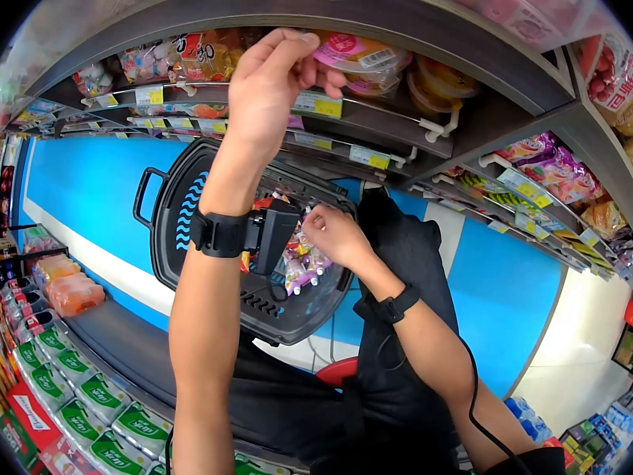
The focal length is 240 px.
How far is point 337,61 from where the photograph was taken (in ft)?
0.495

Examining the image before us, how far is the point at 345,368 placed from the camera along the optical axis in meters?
0.468

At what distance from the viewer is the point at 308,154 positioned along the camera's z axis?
2.343 ft

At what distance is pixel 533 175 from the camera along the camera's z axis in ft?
0.843

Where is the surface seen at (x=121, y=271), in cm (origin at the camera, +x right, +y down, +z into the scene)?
(-91.0, 14.8, 85.9)

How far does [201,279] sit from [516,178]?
0.438m

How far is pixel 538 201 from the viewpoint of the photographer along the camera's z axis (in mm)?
287

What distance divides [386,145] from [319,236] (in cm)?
25.4

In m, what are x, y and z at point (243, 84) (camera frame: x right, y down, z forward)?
(-0.051, -0.106, 0.138)

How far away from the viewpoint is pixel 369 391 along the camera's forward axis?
1.206ft

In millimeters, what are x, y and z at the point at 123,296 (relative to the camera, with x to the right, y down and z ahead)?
(-941, 276, 883)

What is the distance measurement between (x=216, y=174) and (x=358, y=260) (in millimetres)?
207

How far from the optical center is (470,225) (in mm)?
763

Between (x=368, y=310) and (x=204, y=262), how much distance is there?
24.3 cm

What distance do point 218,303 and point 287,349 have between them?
786mm

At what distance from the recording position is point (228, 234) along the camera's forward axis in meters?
0.187

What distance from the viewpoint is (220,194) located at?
6.83 inches
